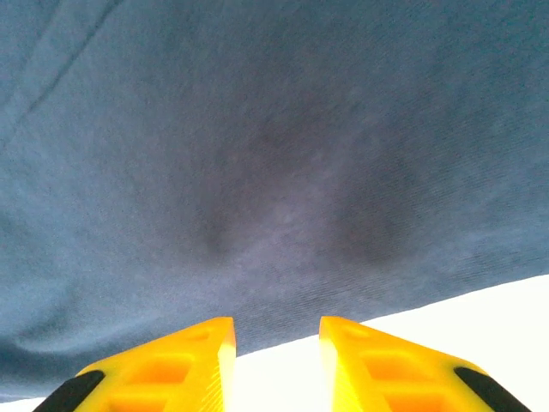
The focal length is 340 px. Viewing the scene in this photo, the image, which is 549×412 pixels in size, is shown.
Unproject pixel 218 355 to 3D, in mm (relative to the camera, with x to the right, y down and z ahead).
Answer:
(-11, 31, 70)

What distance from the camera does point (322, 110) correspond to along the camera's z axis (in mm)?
84

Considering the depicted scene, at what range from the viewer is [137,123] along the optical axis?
0.308ft

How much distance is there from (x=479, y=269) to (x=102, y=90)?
4.74 inches

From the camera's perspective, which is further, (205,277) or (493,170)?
(205,277)

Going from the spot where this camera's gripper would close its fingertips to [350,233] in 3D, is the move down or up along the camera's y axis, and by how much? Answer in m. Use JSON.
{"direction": "up", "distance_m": 0.027}

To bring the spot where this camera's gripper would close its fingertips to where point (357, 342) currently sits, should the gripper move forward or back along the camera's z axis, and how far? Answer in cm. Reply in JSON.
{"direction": "back", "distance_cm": 1.9}

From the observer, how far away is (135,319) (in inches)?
5.53

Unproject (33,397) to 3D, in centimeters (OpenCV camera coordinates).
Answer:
(-13.1, 10.6, 18.5)

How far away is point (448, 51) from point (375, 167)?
0.102ft

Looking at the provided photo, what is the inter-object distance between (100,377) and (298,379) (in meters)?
0.104

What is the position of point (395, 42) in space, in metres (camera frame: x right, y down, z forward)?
(0.028, -0.036, 0.074)

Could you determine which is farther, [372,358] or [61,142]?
[61,142]

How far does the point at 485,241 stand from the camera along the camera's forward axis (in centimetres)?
9.6

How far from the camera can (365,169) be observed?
91mm

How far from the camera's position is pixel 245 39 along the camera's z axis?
0.078 m

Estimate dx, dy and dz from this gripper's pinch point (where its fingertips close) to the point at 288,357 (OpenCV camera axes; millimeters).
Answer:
(6, 27, 45)

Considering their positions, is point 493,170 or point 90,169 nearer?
point 493,170

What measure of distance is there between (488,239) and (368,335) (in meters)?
0.049

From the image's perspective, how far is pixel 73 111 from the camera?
0.313 feet

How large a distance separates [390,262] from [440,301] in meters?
0.024

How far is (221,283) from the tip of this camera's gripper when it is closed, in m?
0.036

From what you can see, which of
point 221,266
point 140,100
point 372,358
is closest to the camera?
point 372,358

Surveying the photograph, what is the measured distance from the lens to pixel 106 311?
0.456 feet

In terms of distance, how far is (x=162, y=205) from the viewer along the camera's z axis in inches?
4.27

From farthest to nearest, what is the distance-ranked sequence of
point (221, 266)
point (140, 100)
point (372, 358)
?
point (221, 266) → point (140, 100) → point (372, 358)
